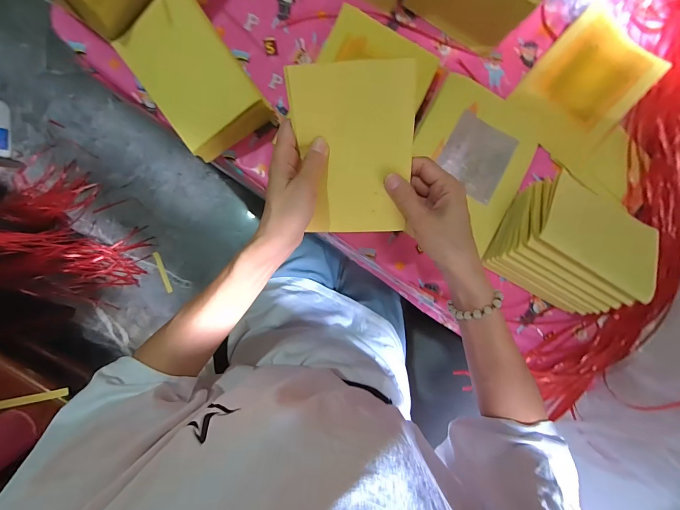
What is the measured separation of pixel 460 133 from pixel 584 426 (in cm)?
45.6

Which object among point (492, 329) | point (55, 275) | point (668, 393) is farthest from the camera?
point (55, 275)

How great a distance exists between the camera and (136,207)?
44.85 inches

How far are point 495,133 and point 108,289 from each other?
1278 mm

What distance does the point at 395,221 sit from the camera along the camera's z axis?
0.334 meters

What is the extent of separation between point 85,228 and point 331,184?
45.15 inches

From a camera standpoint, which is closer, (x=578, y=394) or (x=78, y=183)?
(x=578, y=394)

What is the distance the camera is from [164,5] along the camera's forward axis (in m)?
0.372

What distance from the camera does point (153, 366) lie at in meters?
0.304

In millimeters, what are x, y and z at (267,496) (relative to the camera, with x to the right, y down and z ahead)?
(-45, 150, 193)

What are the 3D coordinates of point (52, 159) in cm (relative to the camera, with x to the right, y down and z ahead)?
(-99.2, -33.0, 107.3)

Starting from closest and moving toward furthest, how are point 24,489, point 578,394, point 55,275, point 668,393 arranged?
point 24,489
point 668,393
point 578,394
point 55,275

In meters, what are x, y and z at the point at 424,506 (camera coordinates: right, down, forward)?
(0.060, 0.179, 0.222)

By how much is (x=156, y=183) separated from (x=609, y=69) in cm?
128.4

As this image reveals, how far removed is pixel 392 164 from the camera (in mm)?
307

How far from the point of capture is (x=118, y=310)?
1136 millimetres

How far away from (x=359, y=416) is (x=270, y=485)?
11.9cm

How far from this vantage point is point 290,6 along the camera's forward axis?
46.7 cm

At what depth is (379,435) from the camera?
0.273 metres

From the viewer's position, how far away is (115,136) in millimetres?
1095

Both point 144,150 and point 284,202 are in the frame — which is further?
point 144,150

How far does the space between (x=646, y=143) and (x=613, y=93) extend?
0.099 m

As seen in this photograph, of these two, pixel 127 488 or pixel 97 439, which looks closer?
pixel 127 488
